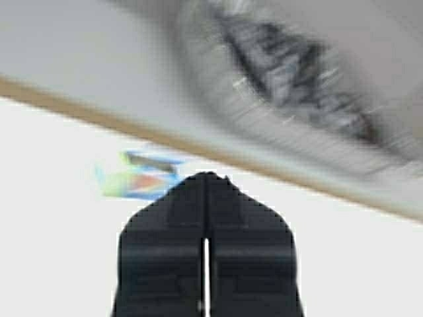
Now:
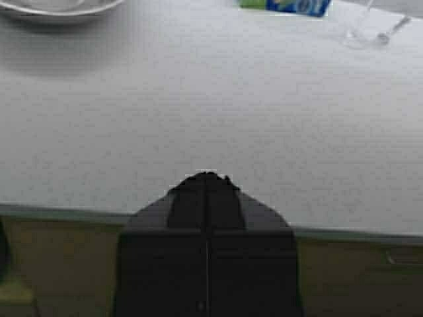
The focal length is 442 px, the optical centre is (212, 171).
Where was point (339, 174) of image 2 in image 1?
out of view
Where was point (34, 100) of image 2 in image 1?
out of view
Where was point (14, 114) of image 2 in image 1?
out of view
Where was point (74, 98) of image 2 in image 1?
out of view
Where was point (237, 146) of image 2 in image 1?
out of view
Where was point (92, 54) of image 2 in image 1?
out of view
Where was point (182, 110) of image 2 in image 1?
out of view
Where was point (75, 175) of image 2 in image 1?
out of view
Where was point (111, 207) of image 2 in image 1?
out of view
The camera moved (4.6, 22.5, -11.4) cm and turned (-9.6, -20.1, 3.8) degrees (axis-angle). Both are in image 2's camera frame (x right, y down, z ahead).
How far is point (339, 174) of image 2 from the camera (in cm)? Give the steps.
Match in image 1: out of view, so can't triangulate
Estimated depth ≈ 63.8 cm
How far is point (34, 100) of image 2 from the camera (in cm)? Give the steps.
Match in image 1: out of view, so can't triangulate
Estimated depth ≈ 57.1 cm
